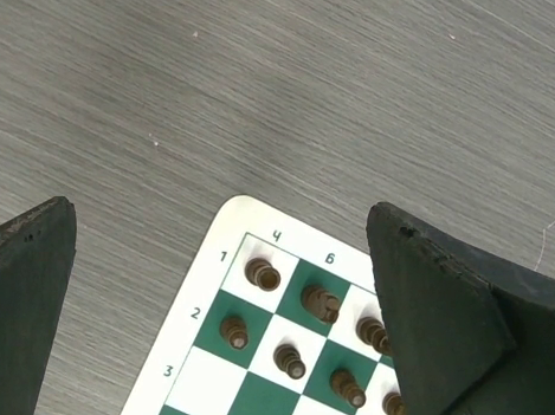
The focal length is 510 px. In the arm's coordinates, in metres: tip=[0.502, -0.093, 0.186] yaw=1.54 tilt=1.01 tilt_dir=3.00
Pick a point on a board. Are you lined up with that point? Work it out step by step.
Board: at (212, 387)
Where the gripper would land if it went straight down: (176, 214)
Error right in the picture ≈ 0.023 m
Error up in the picture ≈ -0.102 m
Picture right, in the arm's axes = (cos(yaw), sin(yaw)) = (cos(1.54), sin(1.54)) = (0.031, 1.000)
Picture up, in the arm's axes = (-sin(yaw), cos(yaw)) = (-1.000, 0.031)
Move = error right × picture right + error up × picture up = 0.023 × (0.031, 1.000) + (-0.102) × (-1.000, 0.031) = (0.103, 0.020) m
Target = tip + move = (0.502, -0.093) + (0.103, 0.020) = (0.605, -0.073) m
Length of the move = √(0.103² + 0.020²) = 0.105 m
Lined up (within 0.02 m)? 0.105 ≥ 0.02, so no
